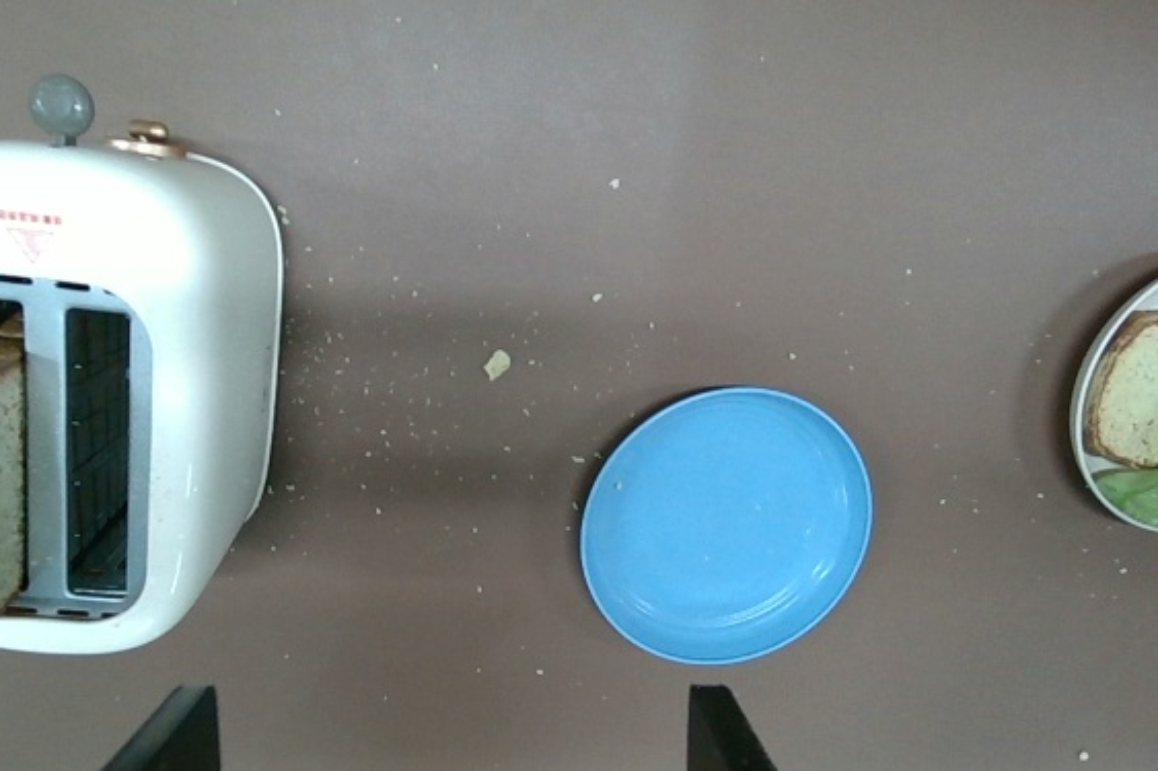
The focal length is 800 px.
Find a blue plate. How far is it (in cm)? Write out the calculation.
Location: (727, 523)
Edges: (620, 631), (832, 419)
Size in the image = √((832 − 620)² + (631 − 419)²) = 300 px
True size ≈ 19.9 cm
Depth = focal length × true size / size in the image = 800 × 19.9 / 300 = 53.1 cm
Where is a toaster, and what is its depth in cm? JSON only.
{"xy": [182, 290], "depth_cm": 32.0}
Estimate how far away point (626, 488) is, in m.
0.526
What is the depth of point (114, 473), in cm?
39.1
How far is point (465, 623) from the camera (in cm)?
55.0
